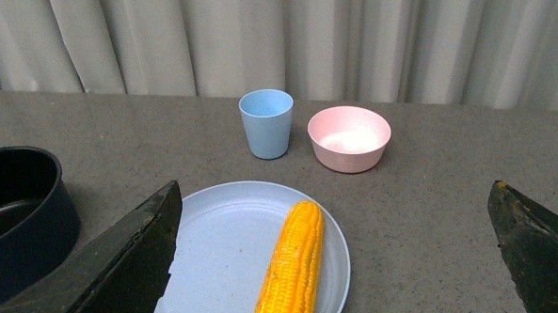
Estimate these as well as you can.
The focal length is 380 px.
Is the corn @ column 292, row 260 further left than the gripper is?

Yes

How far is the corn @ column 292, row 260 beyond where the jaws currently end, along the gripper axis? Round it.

15 cm

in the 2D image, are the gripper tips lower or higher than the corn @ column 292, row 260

Higher

